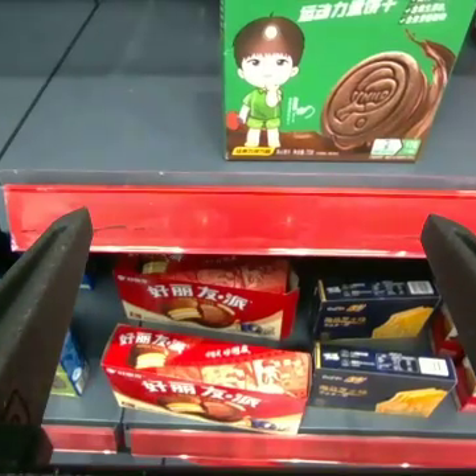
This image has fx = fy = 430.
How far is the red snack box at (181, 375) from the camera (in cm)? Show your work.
Real size ≈ 23.2 cm
Endpoints: (101, 363), (306, 396)
Apparent size = √((306 - 101)² + (396 - 363)²) = 208 px
Distance from the camera = focal length · real size / apparent size = 430 · 23.2 / 208 = 48.0 cm
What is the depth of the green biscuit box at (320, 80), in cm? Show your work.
Real size ≈ 11.0 cm
Endpoints: (224, 80), (448, 80)
Apparent size = 448 - 224 = 224 px
Distance from the camera = focal length · real size / apparent size = 430 · 11.0 / 224 = 21.1 cm
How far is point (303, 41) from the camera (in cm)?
20.0
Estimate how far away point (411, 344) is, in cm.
60.5
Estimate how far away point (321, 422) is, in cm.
51.6
